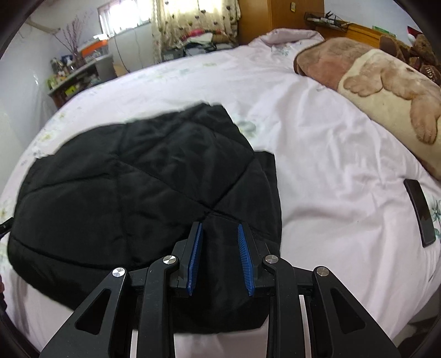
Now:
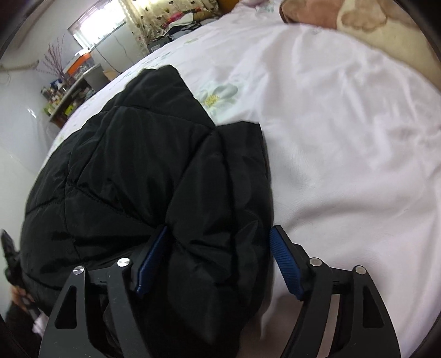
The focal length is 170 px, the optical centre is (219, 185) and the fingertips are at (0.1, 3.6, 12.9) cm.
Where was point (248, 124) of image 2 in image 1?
[267, 153]
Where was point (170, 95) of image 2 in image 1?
[226, 126]
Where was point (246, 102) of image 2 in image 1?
[263, 139]
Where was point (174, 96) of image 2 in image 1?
[229, 127]
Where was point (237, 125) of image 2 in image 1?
[261, 153]
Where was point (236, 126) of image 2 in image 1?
[261, 154]
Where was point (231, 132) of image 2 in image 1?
[257, 157]
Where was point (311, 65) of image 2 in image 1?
[310, 121]
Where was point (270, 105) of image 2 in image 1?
[281, 145]
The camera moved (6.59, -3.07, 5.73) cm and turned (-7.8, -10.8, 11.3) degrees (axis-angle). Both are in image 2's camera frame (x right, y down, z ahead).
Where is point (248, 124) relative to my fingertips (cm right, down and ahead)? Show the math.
Match in image 1: (267, 153)
Lens distortion: small
With the camera's turn undone = (267, 153) rotated by (7.8, 10.8, -11.3) degrees = (296, 112)
Parallax in x = 296 - 248 = 48 px
Pixels from centre = 296 - 219 = 77 px
Depth = (focal length × move right - pixels from centre × move ahead) / parallax = (170 × 6.59 - 77 × 5.73) / 48 = (1120.3 - 441.21) / 48 = 679.09 / 48 = 14.1 cm
Right of the camera ≈ 2.5 cm
Down from the camera ≈ -5.4 cm
Offset = (right, down, depth) - fingertips = (2.5, -5.4, 14.1) - (0.1, 3.6, 12.9) = (2.4, -9.0, 1.2) cm
Would the fingertips close on that exact spot? no
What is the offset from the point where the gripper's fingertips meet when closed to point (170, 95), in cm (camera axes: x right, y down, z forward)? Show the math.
Match in image 1: (226, 126)
Lens distortion: too large to triangulate
Depth ≈ 13.6 cm
Right of the camera ≈ -4.5 cm
Down from the camera ≈ -8.3 cm
Offset = (right, down, depth) - fingertips = (-4.5, -8.3, 13.6) - (0.1, 3.6, 12.9) = (-4.6, -11.9, 0.7) cm
Would the fingertips close on that exact spot? no
